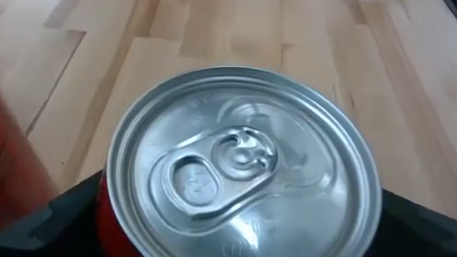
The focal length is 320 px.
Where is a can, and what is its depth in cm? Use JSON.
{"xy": [239, 213], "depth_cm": 7.1}
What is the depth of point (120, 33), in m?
0.288
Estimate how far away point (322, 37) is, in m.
0.296
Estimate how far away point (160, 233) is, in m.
0.068
